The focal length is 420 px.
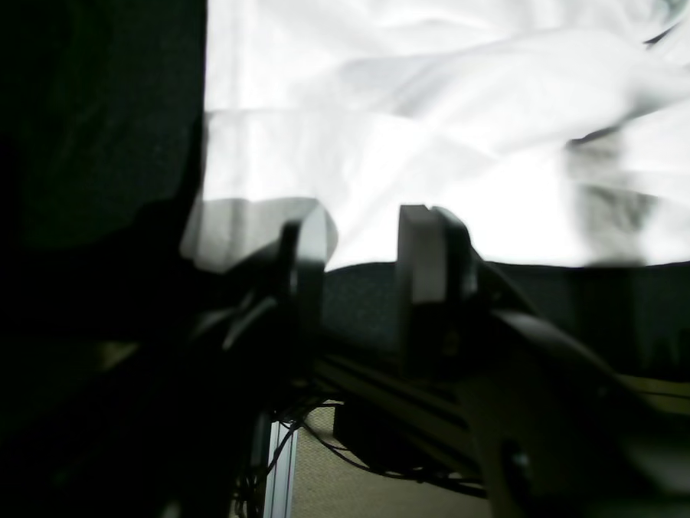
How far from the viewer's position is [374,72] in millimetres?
194

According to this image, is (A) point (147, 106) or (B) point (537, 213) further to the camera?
(B) point (537, 213)

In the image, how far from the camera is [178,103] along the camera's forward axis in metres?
0.16

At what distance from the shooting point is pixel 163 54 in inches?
6.30

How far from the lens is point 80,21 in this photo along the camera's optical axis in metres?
0.15

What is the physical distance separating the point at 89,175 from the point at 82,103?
2.5cm

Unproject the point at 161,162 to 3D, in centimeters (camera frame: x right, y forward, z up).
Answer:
(-6.7, 15.7, 3.5)

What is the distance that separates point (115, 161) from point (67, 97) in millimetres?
25

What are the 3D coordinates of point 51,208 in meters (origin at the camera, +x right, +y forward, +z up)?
(-0.097, 0.144, 0.017)

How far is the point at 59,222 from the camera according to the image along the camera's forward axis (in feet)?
0.47

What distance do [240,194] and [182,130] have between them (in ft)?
0.10

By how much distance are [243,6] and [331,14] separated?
38mm

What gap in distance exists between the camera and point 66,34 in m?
0.15

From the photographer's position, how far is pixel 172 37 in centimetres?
16.2

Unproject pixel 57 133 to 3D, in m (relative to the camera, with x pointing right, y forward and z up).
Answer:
(-0.096, 0.146, 0.042)

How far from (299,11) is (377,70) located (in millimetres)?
42

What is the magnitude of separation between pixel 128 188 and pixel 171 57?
0.05m

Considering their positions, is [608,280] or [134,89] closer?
[134,89]

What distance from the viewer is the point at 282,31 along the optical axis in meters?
0.18

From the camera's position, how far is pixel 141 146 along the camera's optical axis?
155 millimetres

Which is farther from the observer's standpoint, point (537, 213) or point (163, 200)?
point (537, 213)
